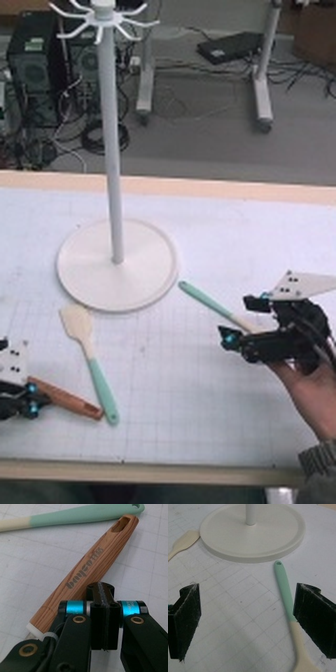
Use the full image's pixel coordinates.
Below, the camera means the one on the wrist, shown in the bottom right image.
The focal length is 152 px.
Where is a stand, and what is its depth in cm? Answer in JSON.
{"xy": [251, 532], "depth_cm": 28.4}
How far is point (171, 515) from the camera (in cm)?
38.2
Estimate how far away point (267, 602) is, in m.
0.201
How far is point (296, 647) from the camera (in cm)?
16.1
